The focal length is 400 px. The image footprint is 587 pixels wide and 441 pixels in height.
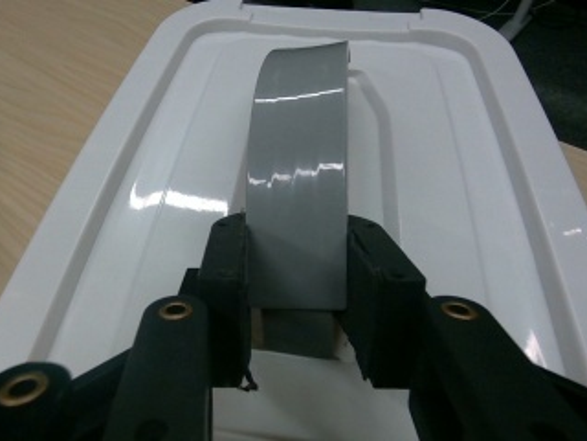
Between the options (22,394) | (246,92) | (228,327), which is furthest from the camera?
(246,92)

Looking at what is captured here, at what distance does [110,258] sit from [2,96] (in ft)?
1.035

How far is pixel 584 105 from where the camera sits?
56.74 inches

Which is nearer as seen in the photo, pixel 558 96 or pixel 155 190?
pixel 155 190

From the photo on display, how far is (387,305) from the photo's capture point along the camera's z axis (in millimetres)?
77

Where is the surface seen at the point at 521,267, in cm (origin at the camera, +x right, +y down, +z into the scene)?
(8.9, 1.8, 16.4)

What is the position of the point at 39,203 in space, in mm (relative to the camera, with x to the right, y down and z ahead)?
(-193, -13, 285)

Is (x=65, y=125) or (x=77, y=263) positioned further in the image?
(x=65, y=125)

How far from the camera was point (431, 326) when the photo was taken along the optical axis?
0.070m

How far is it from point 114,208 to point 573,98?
1.710m

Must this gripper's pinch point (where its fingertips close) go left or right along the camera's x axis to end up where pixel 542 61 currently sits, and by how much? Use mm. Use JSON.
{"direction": "right", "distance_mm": 939}

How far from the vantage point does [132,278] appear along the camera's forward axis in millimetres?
155

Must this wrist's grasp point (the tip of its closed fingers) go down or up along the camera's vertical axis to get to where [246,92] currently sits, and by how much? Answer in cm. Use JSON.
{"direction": "up", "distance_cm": 7.6}

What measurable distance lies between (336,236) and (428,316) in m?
0.032

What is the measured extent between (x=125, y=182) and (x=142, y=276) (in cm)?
5.0

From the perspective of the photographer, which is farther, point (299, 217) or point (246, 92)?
point (246, 92)

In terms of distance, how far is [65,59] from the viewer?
39.8 cm

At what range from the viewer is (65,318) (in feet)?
0.448

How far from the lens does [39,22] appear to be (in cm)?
44.1

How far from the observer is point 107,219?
0.553 feet

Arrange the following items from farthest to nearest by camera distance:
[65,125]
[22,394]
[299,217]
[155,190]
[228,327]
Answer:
[65,125] → [155,190] → [299,217] → [228,327] → [22,394]

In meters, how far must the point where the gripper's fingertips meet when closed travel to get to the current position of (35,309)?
0.090

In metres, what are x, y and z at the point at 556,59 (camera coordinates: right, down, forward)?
(0.996, -0.611, 1.601)

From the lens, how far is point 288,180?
0.108 metres

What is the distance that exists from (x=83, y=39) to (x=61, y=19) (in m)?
0.059

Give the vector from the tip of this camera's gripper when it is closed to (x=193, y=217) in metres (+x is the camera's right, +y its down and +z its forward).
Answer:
(-0.043, -0.008, 0.059)
